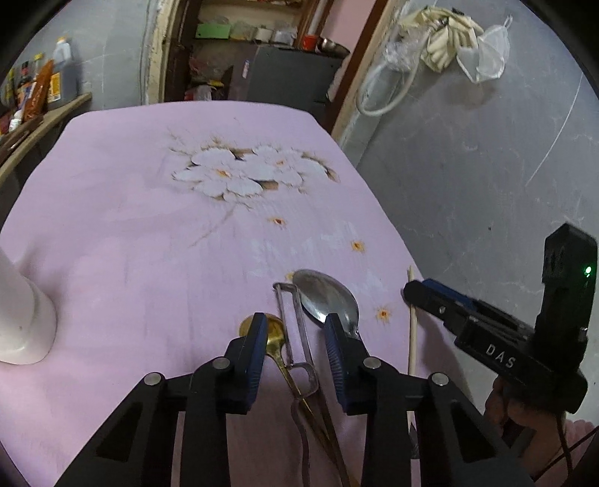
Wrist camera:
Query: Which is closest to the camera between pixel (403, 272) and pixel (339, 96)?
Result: The closer one is pixel (403, 272).
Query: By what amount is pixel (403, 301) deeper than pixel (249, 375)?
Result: 10.0 centimeters, approximately.
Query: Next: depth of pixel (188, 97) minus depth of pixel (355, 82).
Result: Estimated 47.5 centimeters.
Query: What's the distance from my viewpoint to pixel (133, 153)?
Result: It's 20.3 centimeters away.
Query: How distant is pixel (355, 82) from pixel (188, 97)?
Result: Approximately 113.3 centimeters.
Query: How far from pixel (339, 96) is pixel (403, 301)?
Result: Approximately 91.3 centimeters.
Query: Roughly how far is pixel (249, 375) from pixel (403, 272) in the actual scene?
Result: Somewhere around 17.3 centimeters.
